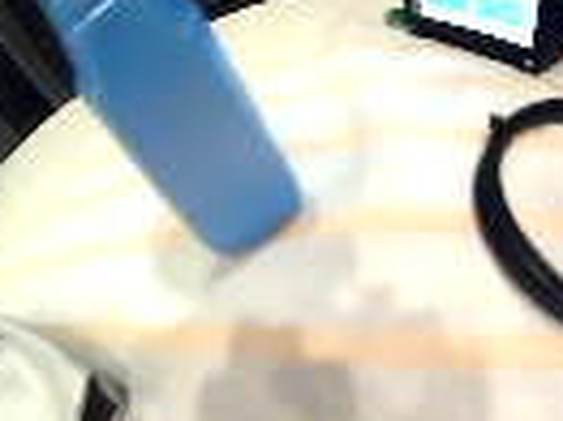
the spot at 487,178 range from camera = 15.6 cm
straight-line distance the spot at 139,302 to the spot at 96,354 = 4.8 cm
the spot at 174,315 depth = 19.1 cm
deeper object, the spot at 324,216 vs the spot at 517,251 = The spot at 324,216
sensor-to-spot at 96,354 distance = 20.2 cm
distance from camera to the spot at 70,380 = 18.3 cm
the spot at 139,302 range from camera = 20.9 cm
